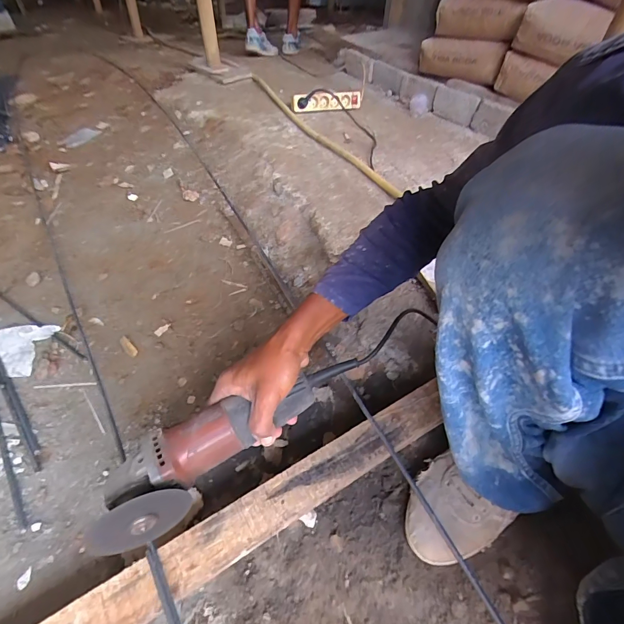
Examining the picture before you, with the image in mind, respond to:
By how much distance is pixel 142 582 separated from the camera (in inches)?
15.91

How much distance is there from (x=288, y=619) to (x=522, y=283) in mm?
466

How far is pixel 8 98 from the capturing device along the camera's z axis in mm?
1550

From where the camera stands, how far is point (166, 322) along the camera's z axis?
753 millimetres

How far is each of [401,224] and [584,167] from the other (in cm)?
25.6

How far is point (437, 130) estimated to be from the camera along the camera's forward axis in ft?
4.289

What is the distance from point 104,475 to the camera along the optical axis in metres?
0.544

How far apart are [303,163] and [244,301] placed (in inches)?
19.79

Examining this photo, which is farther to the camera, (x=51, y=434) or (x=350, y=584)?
(x=51, y=434)

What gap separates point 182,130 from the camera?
1313 mm

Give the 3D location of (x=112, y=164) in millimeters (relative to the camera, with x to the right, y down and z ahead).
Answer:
(-660, -488, 1215)

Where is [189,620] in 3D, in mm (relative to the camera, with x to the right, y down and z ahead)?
(-145, 363, 433)

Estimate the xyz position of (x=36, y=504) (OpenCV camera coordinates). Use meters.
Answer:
(-0.391, 0.273, 0.522)

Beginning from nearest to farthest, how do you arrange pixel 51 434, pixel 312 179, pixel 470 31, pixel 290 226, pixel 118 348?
pixel 51 434, pixel 118 348, pixel 290 226, pixel 312 179, pixel 470 31

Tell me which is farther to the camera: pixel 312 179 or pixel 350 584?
pixel 312 179

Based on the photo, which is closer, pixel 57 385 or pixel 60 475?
pixel 60 475

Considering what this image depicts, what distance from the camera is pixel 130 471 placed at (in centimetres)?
39.1

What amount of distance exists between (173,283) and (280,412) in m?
0.528

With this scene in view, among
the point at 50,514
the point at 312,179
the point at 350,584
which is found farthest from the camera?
the point at 312,179

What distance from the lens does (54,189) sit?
1.100 m

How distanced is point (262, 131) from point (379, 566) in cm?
123.6

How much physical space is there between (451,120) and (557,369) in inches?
54.16

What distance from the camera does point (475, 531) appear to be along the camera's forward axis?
0.450 m
